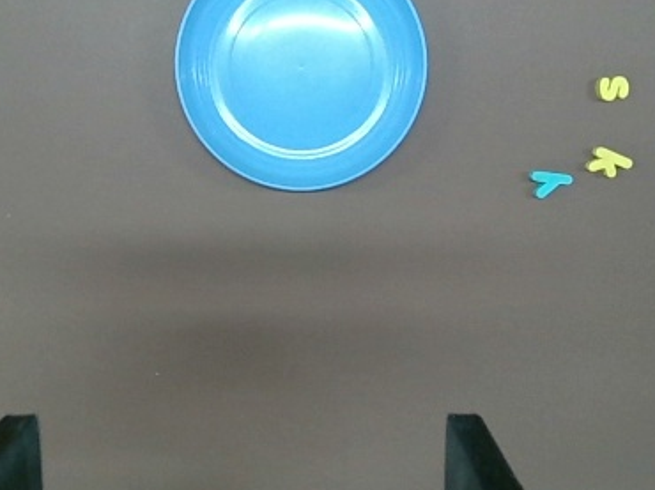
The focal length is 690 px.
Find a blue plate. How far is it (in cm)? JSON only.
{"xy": [301, 43], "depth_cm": 55.2}
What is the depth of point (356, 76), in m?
0.555
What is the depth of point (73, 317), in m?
0.584
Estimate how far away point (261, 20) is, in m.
0.549
